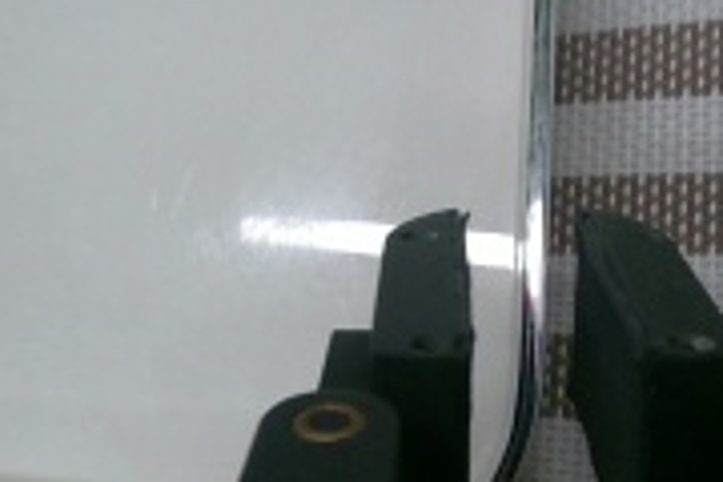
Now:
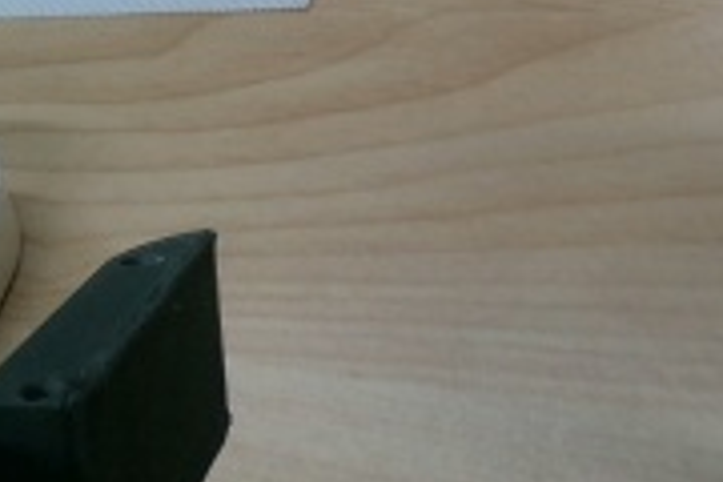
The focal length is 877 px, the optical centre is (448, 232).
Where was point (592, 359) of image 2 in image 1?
out of view
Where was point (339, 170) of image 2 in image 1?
out of view
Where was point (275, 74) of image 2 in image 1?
out of view
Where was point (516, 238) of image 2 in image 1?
out of view
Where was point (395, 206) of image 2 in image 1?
out of view
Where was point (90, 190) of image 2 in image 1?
out of view
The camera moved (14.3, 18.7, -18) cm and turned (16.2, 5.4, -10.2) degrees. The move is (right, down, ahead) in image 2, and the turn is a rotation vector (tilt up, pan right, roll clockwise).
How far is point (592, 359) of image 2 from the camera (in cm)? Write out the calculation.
Same point in image 1: out of view, so can't triangulate
Depth by eye: about 14.0 cm
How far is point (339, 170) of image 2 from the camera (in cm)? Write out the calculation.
Same point in image 1: out of view, so can't triangulate
Depth by eye: about 17.4 cm
